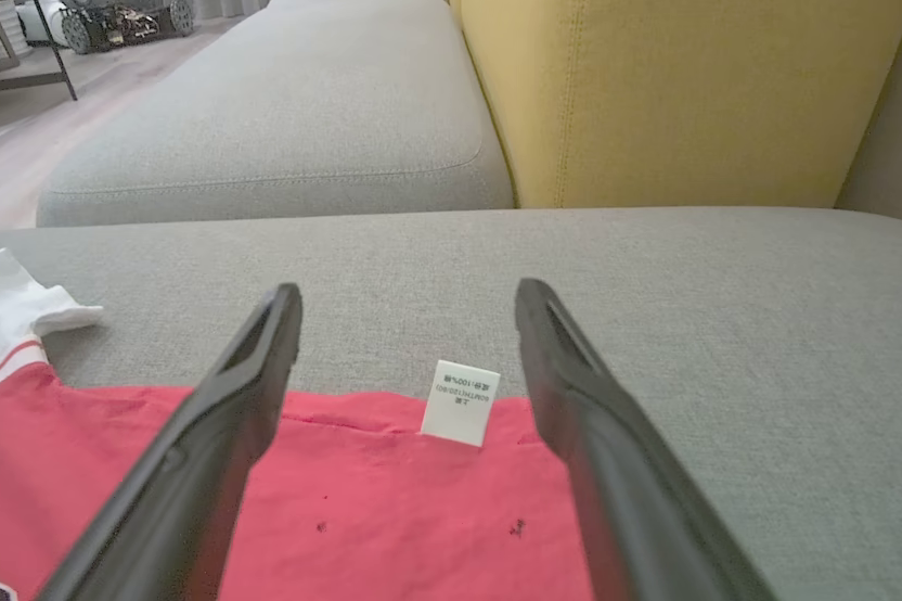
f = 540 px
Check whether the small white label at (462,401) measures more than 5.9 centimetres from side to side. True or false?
False.
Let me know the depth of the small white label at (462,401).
21.8 centimetres.
